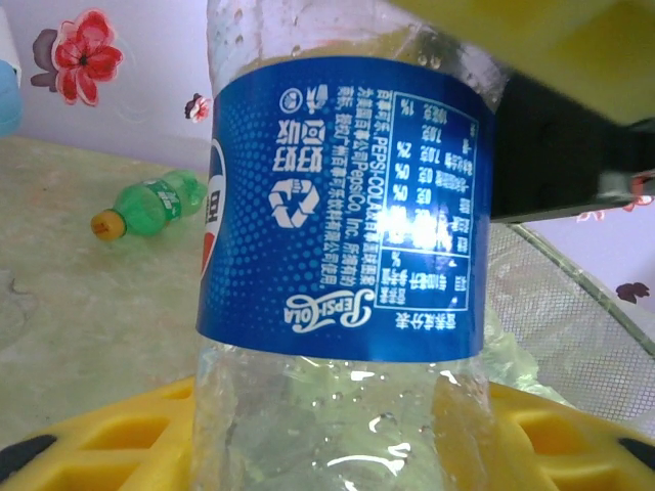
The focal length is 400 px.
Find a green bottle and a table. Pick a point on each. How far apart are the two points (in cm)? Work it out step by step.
Green bottle: at (155, 205), depth: about 45.3 cm
Table: at (91, 306), depth: about 38.1 cm
Difference across the image: about 10.8 cm
Depth difference = 45.3 - 38.1 = 7.2 cm
Total distance = sqrt(difference across the image^2 + depth difference^2) = sqrt(10.8^2 + 7.2^2) = 13.0 cm
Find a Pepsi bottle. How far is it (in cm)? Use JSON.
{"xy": [344, 216], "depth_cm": 5.6}
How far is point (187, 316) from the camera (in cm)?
43.7
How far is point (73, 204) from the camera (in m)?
0.457
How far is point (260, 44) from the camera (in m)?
0.064
